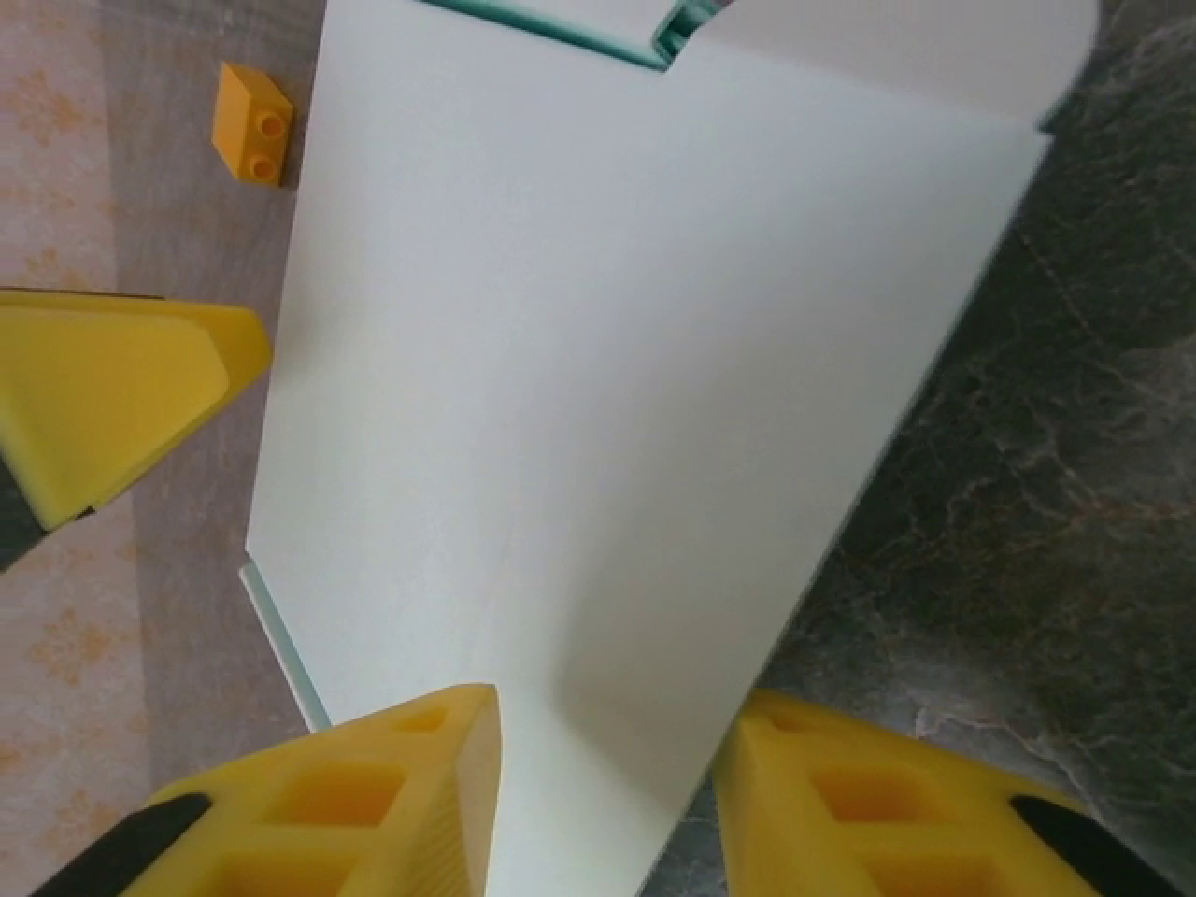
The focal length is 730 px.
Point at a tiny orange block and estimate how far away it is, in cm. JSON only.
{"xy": [253, 122], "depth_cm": 26.0}
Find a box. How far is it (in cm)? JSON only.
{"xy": [617, 374], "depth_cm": 9.4}
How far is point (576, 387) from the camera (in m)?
0.10
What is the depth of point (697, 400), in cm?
8.5
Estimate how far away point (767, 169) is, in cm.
7.6
